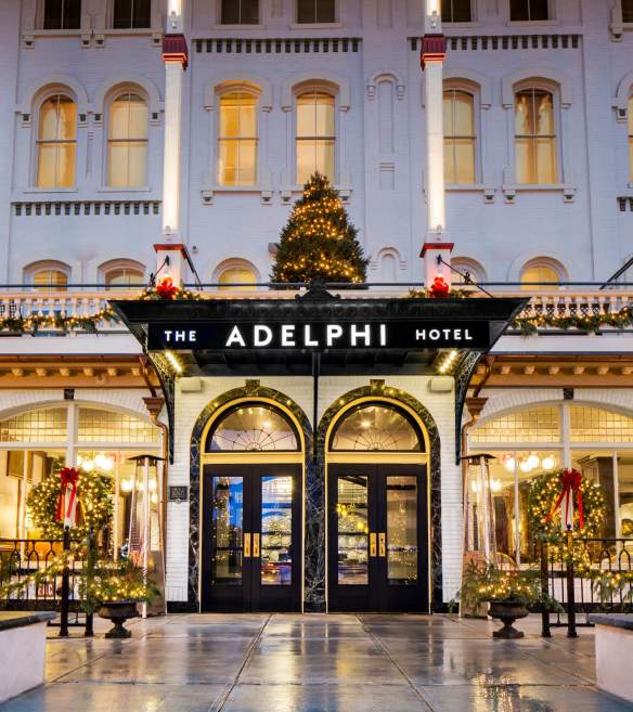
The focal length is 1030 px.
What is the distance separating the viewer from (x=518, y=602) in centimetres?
1516

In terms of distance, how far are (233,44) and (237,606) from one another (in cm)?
1396

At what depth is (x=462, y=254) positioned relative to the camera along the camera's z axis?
2430cm

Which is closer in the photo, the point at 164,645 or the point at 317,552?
the point at 164,645

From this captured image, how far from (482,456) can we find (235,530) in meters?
4.91

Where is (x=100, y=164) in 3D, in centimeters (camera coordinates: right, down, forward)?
(-527, -468, 2505)

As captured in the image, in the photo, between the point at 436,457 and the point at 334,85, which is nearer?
the point at 436,457

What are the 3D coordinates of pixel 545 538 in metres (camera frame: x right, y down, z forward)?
(3.42, 2.72, 15.32)

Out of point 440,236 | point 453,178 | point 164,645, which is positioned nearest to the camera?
point 164,645

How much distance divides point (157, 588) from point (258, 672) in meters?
5.89

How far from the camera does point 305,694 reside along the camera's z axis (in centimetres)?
1036

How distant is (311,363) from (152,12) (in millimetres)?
11419

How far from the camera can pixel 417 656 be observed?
13125 millimetres

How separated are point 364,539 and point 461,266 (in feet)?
26.0

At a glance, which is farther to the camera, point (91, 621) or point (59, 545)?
point (59, 545)

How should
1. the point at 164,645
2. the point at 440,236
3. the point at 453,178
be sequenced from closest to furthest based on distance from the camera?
the point at 164,645 < the point at 440,236 < the point at 453,178

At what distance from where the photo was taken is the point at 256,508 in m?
19.5

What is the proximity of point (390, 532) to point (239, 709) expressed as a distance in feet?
33.5

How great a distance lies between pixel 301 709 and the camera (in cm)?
960

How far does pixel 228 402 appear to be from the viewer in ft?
65.2

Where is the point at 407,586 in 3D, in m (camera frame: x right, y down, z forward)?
(1.71, 4.35, 19.36)

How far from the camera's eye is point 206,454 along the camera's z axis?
19.8m

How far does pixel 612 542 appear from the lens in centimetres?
1959
